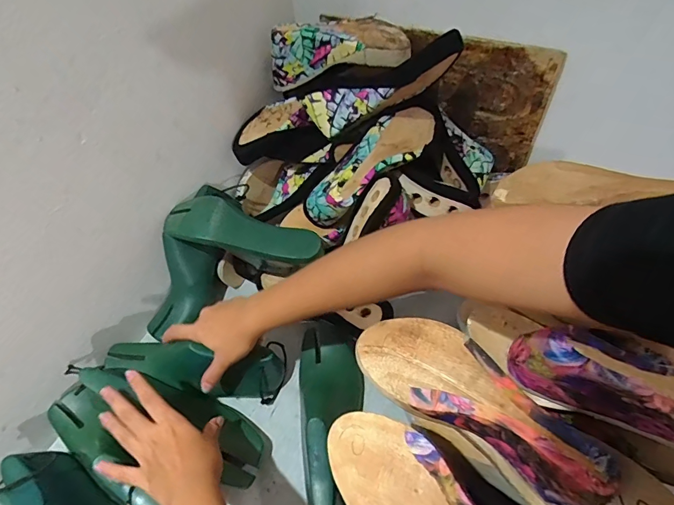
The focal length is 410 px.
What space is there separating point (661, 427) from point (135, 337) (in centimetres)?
62.2

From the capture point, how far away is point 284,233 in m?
0.57

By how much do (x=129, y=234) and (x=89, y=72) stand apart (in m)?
0.21

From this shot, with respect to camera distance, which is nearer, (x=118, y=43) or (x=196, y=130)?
(x=118, y=43)

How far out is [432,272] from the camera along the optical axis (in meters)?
0.33

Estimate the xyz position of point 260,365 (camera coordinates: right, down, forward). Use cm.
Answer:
(-9.6, 14.2, 51.5)

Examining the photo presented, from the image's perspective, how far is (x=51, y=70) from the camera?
0.40 metres

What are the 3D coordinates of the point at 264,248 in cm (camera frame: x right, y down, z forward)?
(-9.8, -0.5, 55.0)

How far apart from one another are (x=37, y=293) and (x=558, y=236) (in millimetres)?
516

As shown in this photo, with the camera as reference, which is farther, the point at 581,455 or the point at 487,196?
the point at 487,196

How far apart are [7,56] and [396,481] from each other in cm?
48.6

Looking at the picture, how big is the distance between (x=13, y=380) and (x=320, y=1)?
2.262 ft

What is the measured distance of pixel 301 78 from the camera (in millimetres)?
649

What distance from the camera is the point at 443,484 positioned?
29.0 cm

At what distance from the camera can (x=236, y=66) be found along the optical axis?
61.4 cm

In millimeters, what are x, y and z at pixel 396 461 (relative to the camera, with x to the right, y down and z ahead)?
(44, 156, 304)

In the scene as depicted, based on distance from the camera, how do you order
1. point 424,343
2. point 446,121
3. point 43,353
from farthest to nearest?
point 446,121 > point 43,353 > point 424,343

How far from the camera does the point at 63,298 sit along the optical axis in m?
0.49

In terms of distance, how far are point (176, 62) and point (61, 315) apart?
34.6 cm

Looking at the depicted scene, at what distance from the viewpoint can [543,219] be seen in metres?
0.25

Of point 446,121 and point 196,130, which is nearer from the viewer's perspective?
point 196,130

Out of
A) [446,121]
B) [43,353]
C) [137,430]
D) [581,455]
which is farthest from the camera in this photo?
[446,121]

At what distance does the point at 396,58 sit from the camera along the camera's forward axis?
1.851ft
